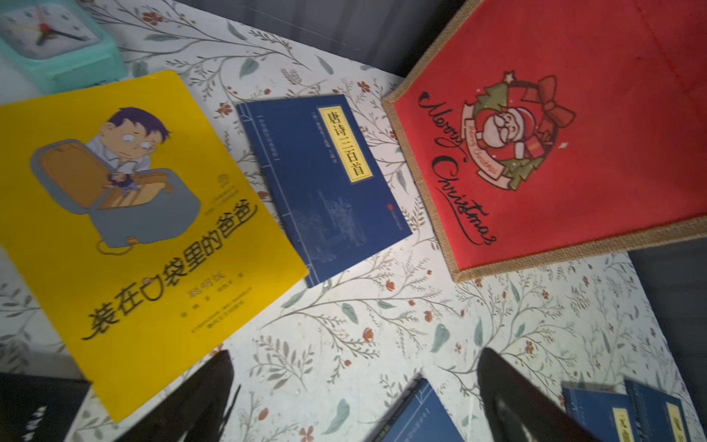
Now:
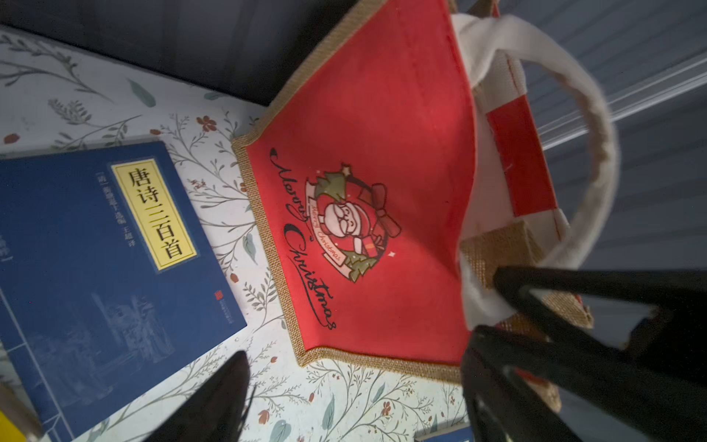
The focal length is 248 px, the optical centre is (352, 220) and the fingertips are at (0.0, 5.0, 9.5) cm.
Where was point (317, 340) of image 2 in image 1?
[470, 259]
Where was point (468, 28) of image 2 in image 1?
out of view
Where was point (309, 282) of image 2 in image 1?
[459, 207]
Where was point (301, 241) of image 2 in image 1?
[452, 167]
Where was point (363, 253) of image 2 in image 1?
[526, 156]
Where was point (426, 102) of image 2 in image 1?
out of view
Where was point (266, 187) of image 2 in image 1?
[414, 130]
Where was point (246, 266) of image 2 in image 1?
[400, 194]
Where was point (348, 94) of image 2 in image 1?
[519, 3]
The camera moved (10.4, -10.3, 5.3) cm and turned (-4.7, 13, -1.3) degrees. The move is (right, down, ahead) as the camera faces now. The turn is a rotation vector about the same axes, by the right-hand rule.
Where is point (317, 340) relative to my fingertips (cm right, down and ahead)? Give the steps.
In image 1: (470, 259)
Lens distortion: small
With the camera's turn undone = (470, 259) rotated by (4.7, -13, 1.3) degrees = (405, 238)
Parallax in y = 238 − 340 = -102 px
Pixels from centre = 238 − 220 = 18 px
Depth = (focal length × move down − pixels from centre × move ahead) ÷ parallax = (248 × (-10.3) − 18 × 5.3) ÷ (-102) = (-2554.4 − 95.4) ÷ (-102) = -2649.8 ÷ (-102) = 26.0 cm
Right of the camera ≈ -3.7 cm
Down from the camera ≈ 11.7 cm
From the fingertips = (right, down, depth) − fingertips = (-3.7, 11.7, 26.0) − (0.0, 5.0, 9.5) = (-3.7, 6.7, 16.5) cm
Would closing now pinch that exact spot? no
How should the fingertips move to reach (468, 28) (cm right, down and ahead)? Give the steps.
In image 1: out of view, so can't triangulate
Estimated depth ≈ 12.3 cm
Right of the camera ≈ 5.8 cm
Down from the camera ≈ -8.9 cm
From the fingertips = (right, down, depth) − fingertips = (5.8, -8.9, 12.3) − (0.0, 5.0, 9.5) = (5.8, -13.9, 2.8) cm
Would closing now pinch that exact spot? no
